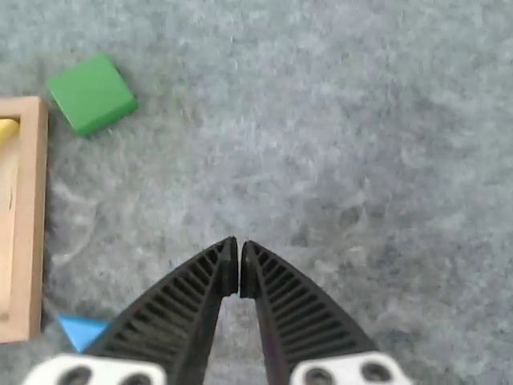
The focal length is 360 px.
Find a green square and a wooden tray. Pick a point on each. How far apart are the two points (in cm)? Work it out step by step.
Green square: at (91, 94), depth ~ 19.5 cm
Wooden tray: at (24, 152), depth ~ 18.8 cm
Offset in the image plane ~ 4.5 cm
Depth offset = 19.5 - 18.8 = 0.7 cm
Total distance = sqrt(offset in the image plane**2 + depth offset**2) = sqrt(4.5**2 + 0.7**2) = 4.6 cm
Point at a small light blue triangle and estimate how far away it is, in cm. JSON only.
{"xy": [82, 330], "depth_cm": 16.8}
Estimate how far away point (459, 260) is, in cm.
18.8
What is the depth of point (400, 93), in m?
0.21
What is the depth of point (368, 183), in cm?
19.6
